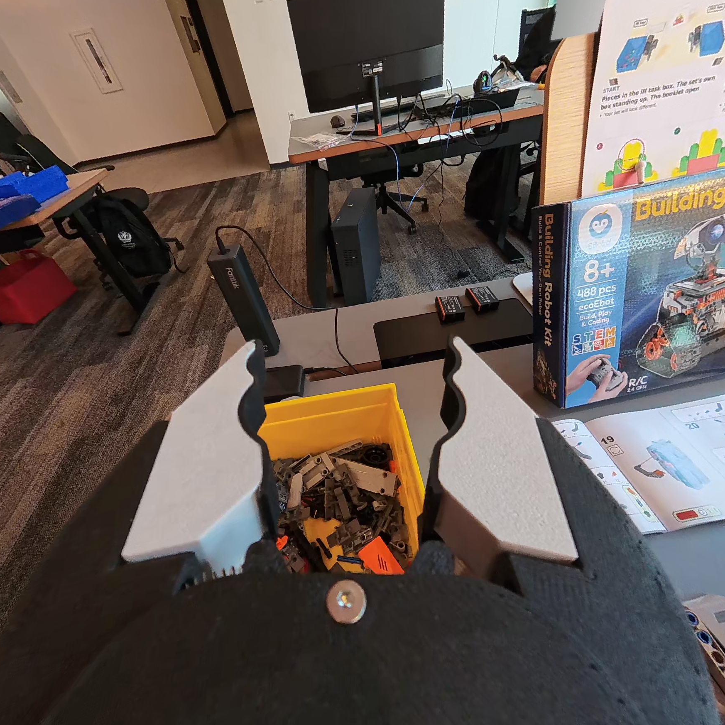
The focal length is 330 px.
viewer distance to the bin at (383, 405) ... 14.4in
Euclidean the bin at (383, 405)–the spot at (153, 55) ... 268.3in
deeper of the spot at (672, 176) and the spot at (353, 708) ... the spot at (672, 176)
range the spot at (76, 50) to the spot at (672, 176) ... 281.5in
